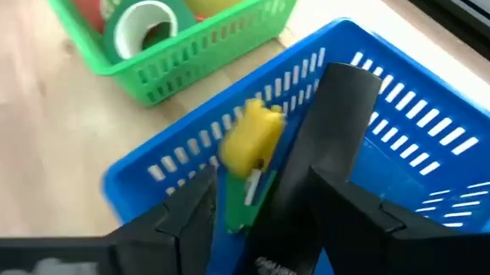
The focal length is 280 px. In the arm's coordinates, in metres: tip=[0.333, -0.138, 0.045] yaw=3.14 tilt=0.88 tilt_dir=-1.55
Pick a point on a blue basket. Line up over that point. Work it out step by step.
Blue basket: pixel (436, 157)
Where the gripper would land: (263, 214)
Gap right in the image ≈ 0.094 m
Gap up in the image ≈ 0.024 m
Image right, in the arm's axes = (cos(yaw), sin(yaw)) = (cos(3.14), sin(3.14)) = (-1.000, 0.002)
Image up, in the arm's axes = (-sin(yaw), cos(yaw)) = (-0.002, -1.000)
Move = gap right * image right + gap up * image up = 0.094 * (-1.000, 0.002) + 0.024 * (-0.002, -1.000) = (-0.094, -0.024) m
New position = tip + move = (0.333, -0.138) + (-0.094, -0.024) = (0.239, -0.162) m
Length of the move = sqrt((-0.094)^2 + (-0.024)^2) = 0.097 m
Lined up already (within 0.02 m)? 0.097 >= 0.02, so no
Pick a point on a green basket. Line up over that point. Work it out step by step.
Green basket: pixel (153, 75)
Where the gripper would land: (263, 214)
Gap right in the image ≈ -0.063 m
Gap up in the image ≈ 0.071 m
Image right, in the arm's axes = (cos(yaw), sin(yaw)) = (cos(3.14), sin(3.14)) = (-1.000, 0.002)
Image up, in the arm's axes = (-sin(yaw), cos(yaw)) = (-0.002, -1.000)
Move = gap right * image right + gap up * image up = -0.063 * (-1.000, 0.002) + 0.071 * (-0.002, -1.000) = (0.063, -0.071) m
New position = tip + move = (0.333, -0.138) + (0.063, -0.071) = (0.396, -0.209) m
Length of the move = sqrt(0.063^2 + (-0.071)^2) = 0.095 m
Lined up already (within 0.02 m)? 0.095 >= 0.02, so no
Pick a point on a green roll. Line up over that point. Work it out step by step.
Green roll: pixel (153, 8)
Where the gripper would land: (263, 214)
Gap right in the image ≈ -0.069 m
Gap up in the image ≈ 0.123 m
Image right, in the arm's axes = (cos(yaw), sin(yaw)) = (cos(3.14), sin(3.14)) = (-1.000, 0.002)
Image up, in the arm's axes = (-sin(yaw), cos(yaw)) = (-0.002, -1.000)
Move = gap right * image right + gap up * image up = -0.069 * (-1.000, 0.002) + 0.123 * (-0.002, -1.000) = (0.069, -0.123) m
New position = tip + move = (0.333, -0.138) + (0.069, -0.123) = (0.402, -0.261) m
Length of the move = sqrt(0.069^2 + (-0.123)^2) = 0.141 m
Lined up already (within 0.02 m)? 0.141 >= 0.02, so no
